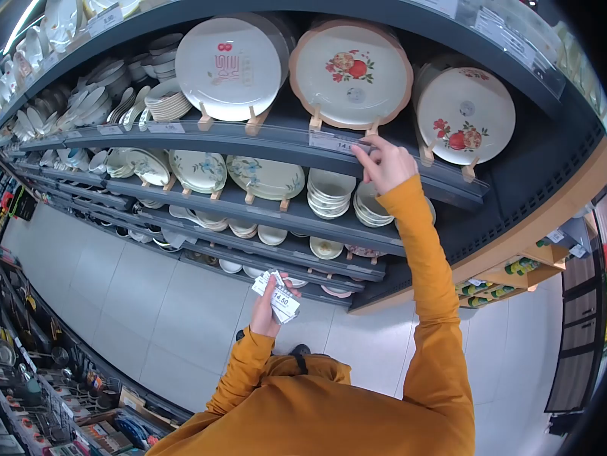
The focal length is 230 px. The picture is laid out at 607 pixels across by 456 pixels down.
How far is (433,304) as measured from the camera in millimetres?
322

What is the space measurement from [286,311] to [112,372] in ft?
5.93

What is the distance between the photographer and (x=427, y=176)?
1.253 feet

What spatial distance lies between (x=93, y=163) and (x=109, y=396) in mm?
1564

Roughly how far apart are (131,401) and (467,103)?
2.10m

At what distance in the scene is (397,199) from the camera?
1.019 ft

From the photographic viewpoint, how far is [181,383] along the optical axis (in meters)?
1.20

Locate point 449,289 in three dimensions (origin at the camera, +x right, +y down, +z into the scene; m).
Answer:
(0.240, 0.096, 0.316)

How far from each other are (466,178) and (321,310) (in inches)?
50.86

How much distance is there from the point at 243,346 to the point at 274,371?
0.624ft

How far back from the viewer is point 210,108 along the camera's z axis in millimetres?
397

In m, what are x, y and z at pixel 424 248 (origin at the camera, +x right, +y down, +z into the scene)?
(0.179, 0.028, 0.307)

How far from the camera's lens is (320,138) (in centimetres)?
36.1

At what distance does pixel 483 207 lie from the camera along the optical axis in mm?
365

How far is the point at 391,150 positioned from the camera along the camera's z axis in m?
0.30

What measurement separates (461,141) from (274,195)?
50.4 centimetres

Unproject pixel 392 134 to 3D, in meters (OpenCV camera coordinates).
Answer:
(0.197, -0.200, 0.452)

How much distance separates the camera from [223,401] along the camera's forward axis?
343 mm
